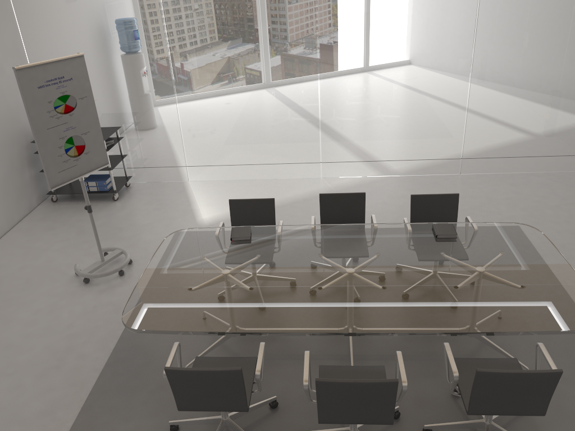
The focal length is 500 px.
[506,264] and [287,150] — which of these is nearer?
[506,264]

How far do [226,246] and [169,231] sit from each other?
2012 mm

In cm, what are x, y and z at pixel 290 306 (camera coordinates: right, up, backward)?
(2, -59, -322)

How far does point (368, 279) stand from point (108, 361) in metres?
2.13

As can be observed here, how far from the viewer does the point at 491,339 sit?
387 cm

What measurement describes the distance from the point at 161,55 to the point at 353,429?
5.07 metres

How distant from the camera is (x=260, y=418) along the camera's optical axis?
3.32m

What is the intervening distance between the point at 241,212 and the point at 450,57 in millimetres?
3427

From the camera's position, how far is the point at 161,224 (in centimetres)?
593

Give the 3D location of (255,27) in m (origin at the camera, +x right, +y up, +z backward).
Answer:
(-0.39, 2.29, -6.07)

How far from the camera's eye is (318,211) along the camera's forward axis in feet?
19.7

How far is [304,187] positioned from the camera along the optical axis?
6.68 meters

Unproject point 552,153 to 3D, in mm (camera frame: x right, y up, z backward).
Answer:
(3482, 816, -6548)

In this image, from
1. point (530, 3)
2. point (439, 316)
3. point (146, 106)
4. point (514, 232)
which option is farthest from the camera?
point (146, 106)

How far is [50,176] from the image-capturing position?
14.3ft

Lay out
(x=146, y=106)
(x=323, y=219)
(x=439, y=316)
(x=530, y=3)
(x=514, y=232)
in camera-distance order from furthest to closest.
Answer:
(x=146, y=106)
(x=530, y=3)
(x=323, y=219)
(x=514, y=232)
(x=439, y=316)

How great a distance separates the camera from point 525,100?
626 cm

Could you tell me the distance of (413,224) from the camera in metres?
4.10

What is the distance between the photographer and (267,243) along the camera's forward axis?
395 centimetres

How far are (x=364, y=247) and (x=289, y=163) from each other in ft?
10.6

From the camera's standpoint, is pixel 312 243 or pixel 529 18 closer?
pixel 312 243

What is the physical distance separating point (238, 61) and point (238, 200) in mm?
2509

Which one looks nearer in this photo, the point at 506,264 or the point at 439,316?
the point at 439,316
